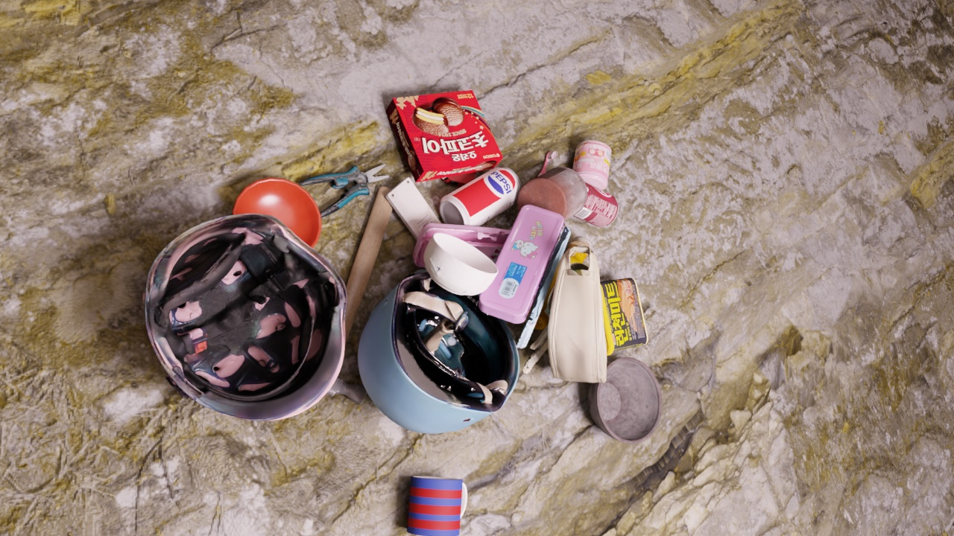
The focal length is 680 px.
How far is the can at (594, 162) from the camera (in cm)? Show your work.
Edges: (597, 140), (598, 189)
Actual size ≈ 9.0 cm
Apparent size = sqrt((598 - 597)^2 + (189 - 140)^2) = 49 px
Distance from the camera = focal length * actual size / apparent size = 680 * 9.0 / 49 = 124.9 cm
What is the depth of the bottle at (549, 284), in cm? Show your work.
Edges: (575, 236), (529, 332)
Actual size ≈ 18.4 cm
Apparent size = sqrt((575 - 529)^2 + (332 - 236)^2) = 106 px
Distance from the camera = focal length * actual size / apparent size = 680 * 18.4 / 106 = 118.0 cm
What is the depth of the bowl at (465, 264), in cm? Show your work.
Edges: (426, 248), (489, 286)
Actual size ≈ 10.3 cm
Apparent size = sqrt((489 - 426)^2 + (286 - 248)^2) = 74 px
Distance from the camera = focal length * actual size / apparent size = 680 * 10.3 / 74 = 94.6 cm
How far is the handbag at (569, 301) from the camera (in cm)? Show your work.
Edges: (587, 240), (560, 379)
Actual size ≈ 22.2 cm
Apparent size = sqrt((587 - 560)^2 + (379 - 240)^2) = 142 px
Distance from the camera = focal length * actual size / apparent size = 680 * 22.2 / 142 = 106.3 cm
